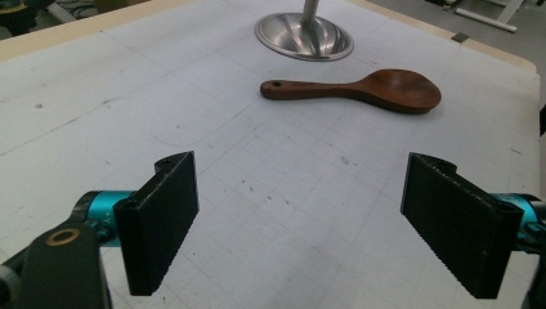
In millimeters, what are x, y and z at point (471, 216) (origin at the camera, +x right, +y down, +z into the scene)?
(50, 16, 70)

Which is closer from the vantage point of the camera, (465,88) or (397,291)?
(397,291)

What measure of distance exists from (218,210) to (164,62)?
0.682 feet

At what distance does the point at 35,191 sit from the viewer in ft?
0.65

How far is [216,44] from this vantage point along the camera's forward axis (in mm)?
365

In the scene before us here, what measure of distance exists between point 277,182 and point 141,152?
116mm

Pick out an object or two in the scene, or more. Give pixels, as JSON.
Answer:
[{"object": "steel stand", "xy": [309, 7]}]

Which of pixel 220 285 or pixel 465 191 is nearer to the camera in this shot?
pixel 465 191

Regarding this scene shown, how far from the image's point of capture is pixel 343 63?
37.4cm

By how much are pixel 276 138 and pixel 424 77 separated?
21.8cm

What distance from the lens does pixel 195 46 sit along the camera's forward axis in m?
0.35

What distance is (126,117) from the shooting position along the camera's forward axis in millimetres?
257

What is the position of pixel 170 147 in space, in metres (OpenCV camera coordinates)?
(-0.088, -0.006, 0.240)

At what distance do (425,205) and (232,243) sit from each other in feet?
0.44

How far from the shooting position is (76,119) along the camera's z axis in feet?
0.82

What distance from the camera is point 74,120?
9.75 inches

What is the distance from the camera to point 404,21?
52.3cm

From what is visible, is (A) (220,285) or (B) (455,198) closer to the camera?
(B) (455,198)
